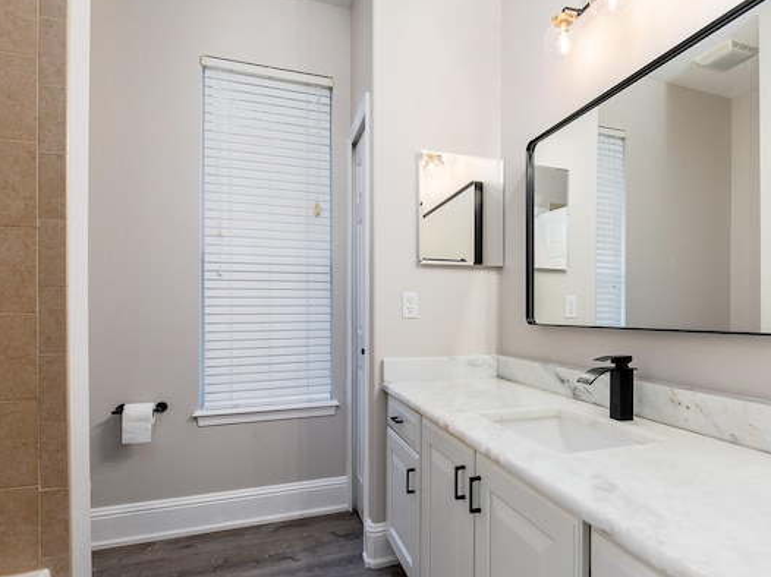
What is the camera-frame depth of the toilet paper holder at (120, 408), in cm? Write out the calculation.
Edge pixels: (113, 410), (168, 406)
Physical span across the view ≈ 28.9 cm
Apparent span = √((168 − 113)² + (410 − 406)²) = 55 px
Focal length ≈ 430 px
Distance from the camera = focal length × physical span ÷ apparent span = 430 × 28.9 ÷ 55 = 225.9 cm
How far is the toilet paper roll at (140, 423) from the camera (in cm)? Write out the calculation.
Edge pixels: (138, 402), (138, 444)
Physical span across the view ≈ 20.6 cm
Apparent span = 444 − 402 = 42 px
Distance from the camera = focal length × physical span ÷ apparent span = 430 × 20.6 ÷ 42 = 210.9 cm
